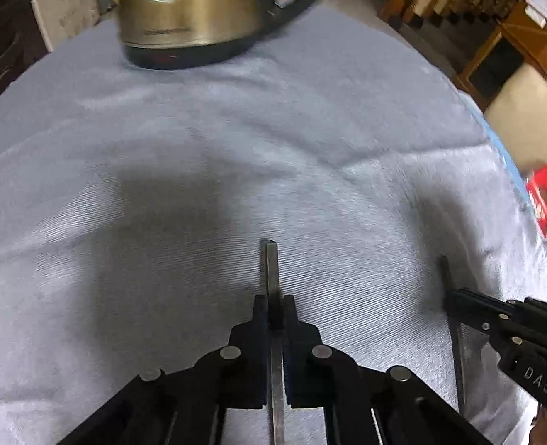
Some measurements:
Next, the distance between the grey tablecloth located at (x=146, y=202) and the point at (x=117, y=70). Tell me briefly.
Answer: approx 17.3 cm
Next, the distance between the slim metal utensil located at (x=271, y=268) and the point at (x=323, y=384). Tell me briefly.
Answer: approx 8.4 cm
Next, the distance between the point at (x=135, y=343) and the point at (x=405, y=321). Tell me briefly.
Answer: approx 16.8 cm
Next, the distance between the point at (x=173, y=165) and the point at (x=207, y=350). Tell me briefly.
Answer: approx 11.8 cm
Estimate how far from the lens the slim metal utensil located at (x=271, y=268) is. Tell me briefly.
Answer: About 14.0 cm from the camera.
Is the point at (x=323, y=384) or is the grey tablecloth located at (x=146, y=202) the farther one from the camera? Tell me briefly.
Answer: the grey tablecloth located at (x=146, y=202)
